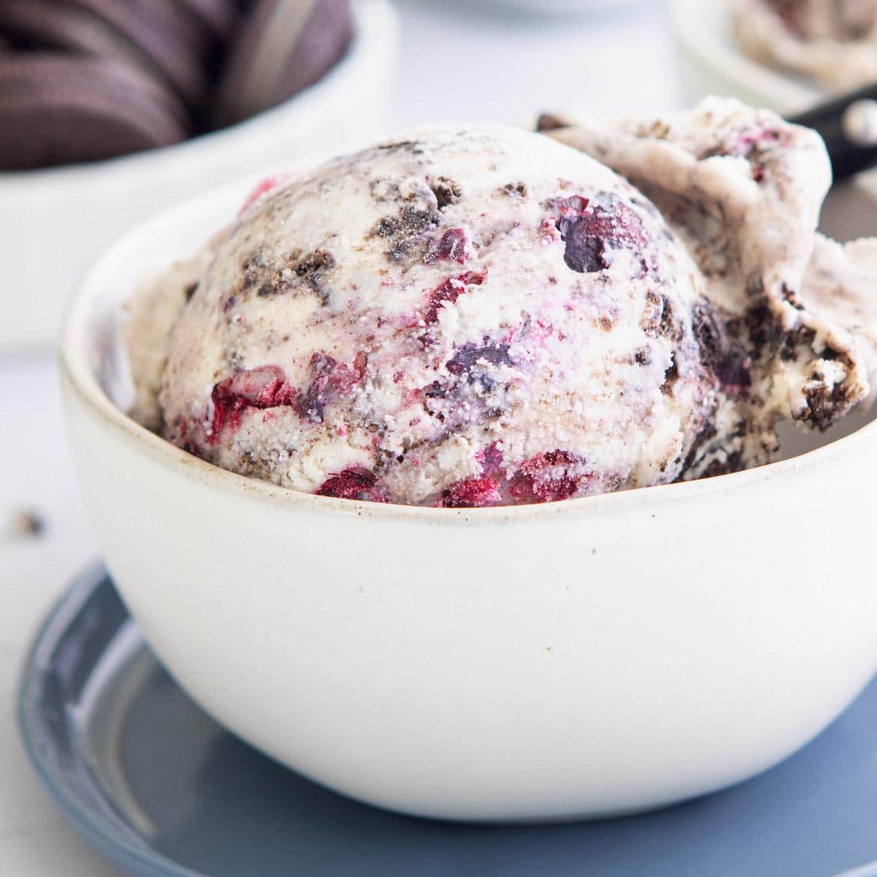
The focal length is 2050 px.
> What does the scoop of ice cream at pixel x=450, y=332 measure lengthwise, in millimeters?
62mm
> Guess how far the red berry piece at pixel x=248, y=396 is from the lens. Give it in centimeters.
22.8cm
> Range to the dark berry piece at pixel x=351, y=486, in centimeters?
22.2cm
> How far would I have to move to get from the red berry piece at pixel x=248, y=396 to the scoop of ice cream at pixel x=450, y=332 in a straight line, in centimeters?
2.4cm
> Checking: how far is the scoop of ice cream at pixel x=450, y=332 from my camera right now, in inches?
8.8in
